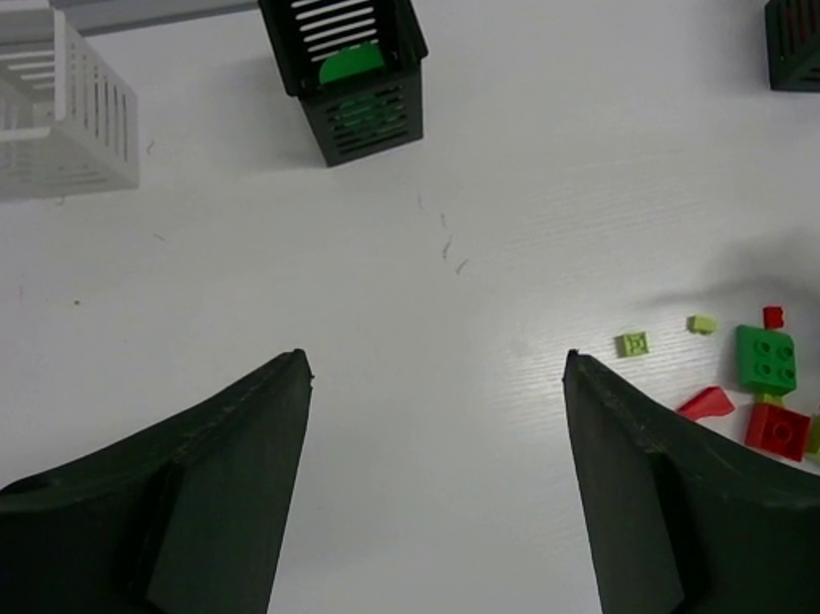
can u tell if the green brick located at (766, 351) is left or right of gripper Answer: right
The black bin located at (344, 31) sits on which side of the fingers, left or right? Answer: left
How far across, left or right, is the red lego located at (780, 431) from the jaws? A rough figure will do. Say it as you would aloud. Answer: right twenty-three centimetres
Does the TCP fall short of the green brick located at (766, 351) after 10 centimetres along its heading? Answer: yes
